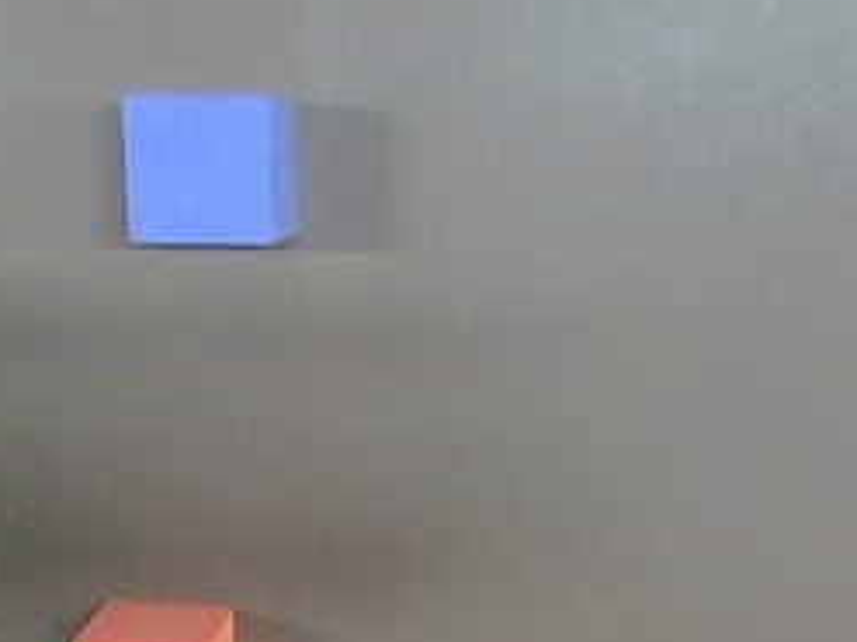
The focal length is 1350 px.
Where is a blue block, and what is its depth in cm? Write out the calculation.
Position in the image: (206, 157)
Edge pixels: (209, 95), (209, 244)
Apparent size = 244 - 95 = 149 px
True size ~ 5.9 cm
Depth = focal length * true size / apparent size = 1350 * 5.9 / 149 = 53.5 cm
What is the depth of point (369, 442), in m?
0.631
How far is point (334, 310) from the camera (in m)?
0.615
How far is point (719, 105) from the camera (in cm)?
58.9
